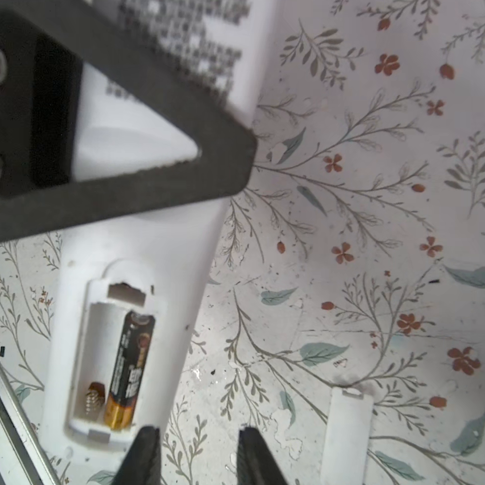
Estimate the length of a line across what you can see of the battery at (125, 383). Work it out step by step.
Real size ≈ 4.4 cm
Endpoints: (115, 429), (141, 313)
Apparent size = √((141 - 115)² + (429 - 313)²) = 119 px
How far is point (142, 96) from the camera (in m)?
0.079
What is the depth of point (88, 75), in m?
0.087
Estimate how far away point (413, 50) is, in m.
0.240
